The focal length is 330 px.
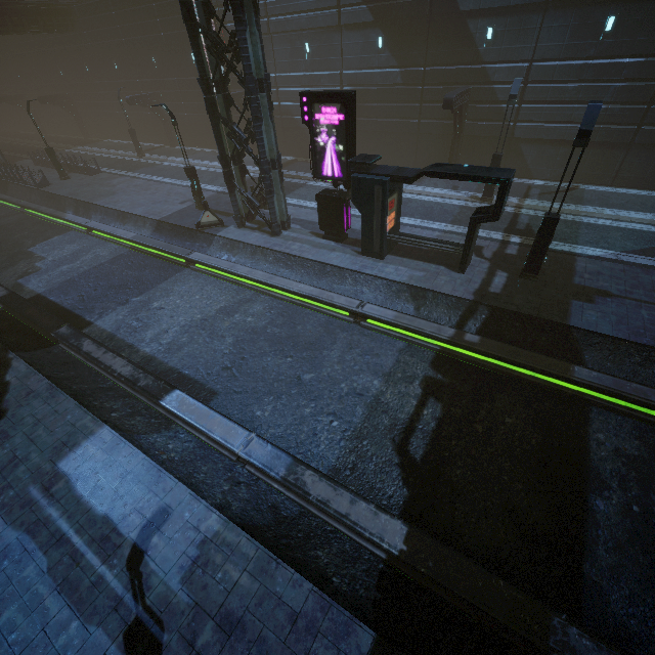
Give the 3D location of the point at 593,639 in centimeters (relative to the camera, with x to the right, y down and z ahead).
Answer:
(444, 521, 548)

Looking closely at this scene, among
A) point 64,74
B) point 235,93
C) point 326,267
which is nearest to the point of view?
point 326,267

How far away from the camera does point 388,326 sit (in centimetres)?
1249

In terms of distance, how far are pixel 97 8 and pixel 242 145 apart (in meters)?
32.4

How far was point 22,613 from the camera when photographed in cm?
594

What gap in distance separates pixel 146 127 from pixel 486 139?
36356 mm

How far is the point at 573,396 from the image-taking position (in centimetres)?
981

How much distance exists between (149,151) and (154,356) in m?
32.3

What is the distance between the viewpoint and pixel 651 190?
18500 millimetres

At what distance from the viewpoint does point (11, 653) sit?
5.54 metres

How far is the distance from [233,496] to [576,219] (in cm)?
1949

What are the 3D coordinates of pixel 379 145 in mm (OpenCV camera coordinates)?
(3940, -13850, 24969)

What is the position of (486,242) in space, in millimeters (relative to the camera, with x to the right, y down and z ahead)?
(7414, -3981, 15258)

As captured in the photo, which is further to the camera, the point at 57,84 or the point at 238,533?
the point at 57,84

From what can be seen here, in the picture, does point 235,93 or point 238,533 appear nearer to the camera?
point 238,533

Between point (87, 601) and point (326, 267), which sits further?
point (326, 267)

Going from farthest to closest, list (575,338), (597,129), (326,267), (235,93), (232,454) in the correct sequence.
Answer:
(235,93) > (597,129) > (326,267) > (575,338) > (232,454)

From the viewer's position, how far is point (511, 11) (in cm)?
1738

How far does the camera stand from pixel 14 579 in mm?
6344

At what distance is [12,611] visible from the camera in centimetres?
597

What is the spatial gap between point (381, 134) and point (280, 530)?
2600 centimetres

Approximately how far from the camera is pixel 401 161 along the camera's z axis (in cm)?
2475

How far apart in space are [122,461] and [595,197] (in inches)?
981
